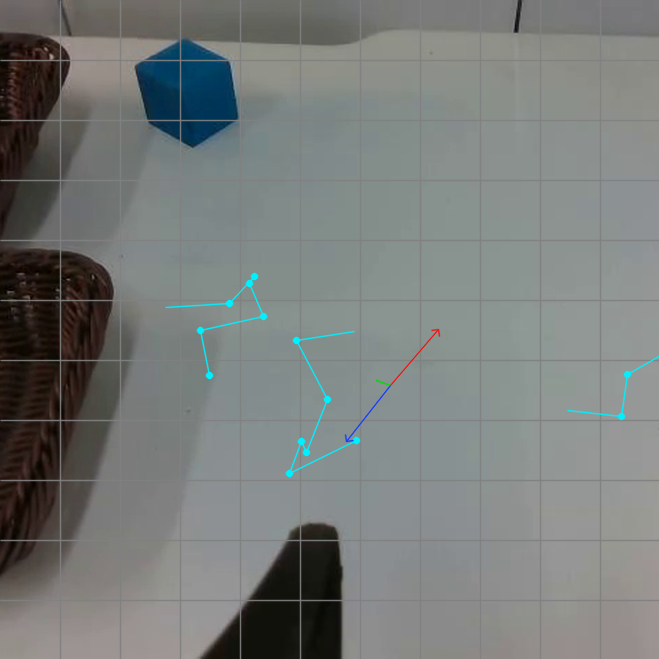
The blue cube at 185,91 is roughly 7.3 centimetres across.
